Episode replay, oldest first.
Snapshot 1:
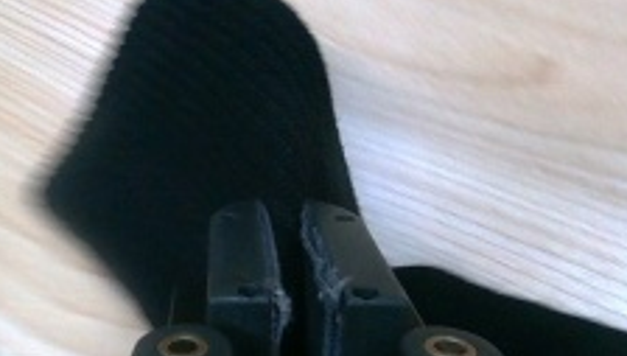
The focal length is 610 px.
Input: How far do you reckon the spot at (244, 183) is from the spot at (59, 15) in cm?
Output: 10.4
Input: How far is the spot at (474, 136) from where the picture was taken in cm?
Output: 15.5
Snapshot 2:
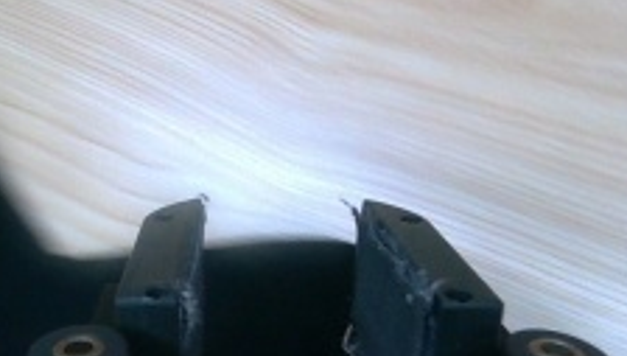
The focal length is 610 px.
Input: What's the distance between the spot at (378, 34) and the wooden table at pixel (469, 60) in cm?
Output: 2.7
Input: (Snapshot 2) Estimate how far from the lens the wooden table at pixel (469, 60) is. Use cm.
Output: 18.8
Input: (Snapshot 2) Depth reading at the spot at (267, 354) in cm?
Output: 14.2
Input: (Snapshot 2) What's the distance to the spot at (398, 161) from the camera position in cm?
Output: 17.3
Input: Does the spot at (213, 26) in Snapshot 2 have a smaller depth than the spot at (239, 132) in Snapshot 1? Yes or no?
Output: no
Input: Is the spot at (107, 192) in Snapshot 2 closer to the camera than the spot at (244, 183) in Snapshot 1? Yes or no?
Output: no
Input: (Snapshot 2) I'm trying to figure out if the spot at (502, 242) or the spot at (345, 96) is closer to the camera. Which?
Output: spot at (502, 242)
